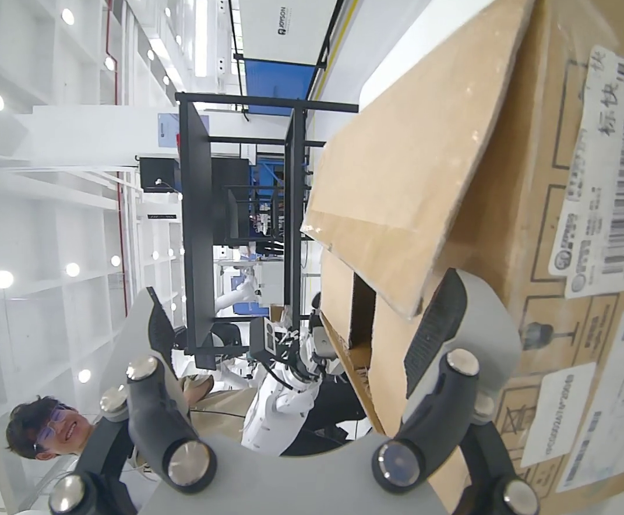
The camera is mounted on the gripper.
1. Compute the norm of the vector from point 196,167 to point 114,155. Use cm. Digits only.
365.1
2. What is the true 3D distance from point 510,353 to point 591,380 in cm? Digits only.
9.8
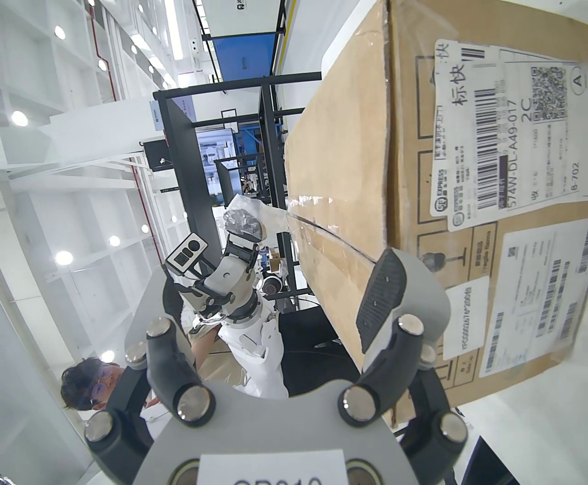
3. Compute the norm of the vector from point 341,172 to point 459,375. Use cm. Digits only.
15.5
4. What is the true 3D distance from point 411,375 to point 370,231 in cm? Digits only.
7.0
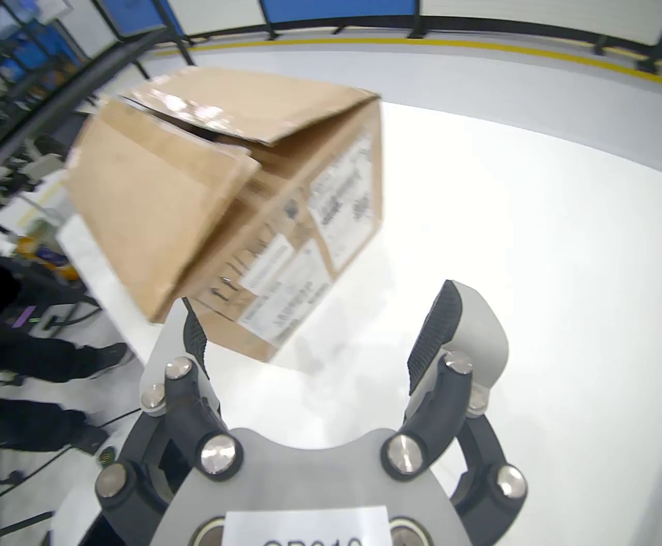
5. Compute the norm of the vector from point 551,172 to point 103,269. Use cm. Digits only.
72.2
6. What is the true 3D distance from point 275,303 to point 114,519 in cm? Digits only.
18.4
